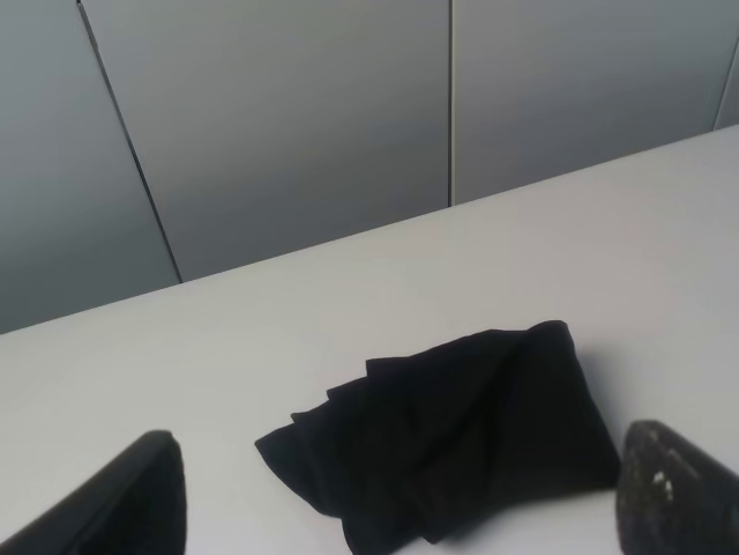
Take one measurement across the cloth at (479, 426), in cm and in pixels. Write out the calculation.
True span ≈ 25.8 cm
Opposite edges: (289, 486), (588, 393)
Apparent span = √((588 − 289)² + (486 − 393)²) = 313 px
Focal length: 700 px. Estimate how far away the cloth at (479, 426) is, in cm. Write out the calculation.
Depth = focal length × true span ÷ apparent span = 700 × 25.8 ÷ 313 = 57.7 cm
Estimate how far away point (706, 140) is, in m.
0.898
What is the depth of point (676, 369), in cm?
64.0
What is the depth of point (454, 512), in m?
0.550
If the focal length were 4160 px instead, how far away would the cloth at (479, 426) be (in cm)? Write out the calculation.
Depth = focal length × true span ÷ apparent span = 4160 × 25.8 ÷ 313 = 342.9 cm
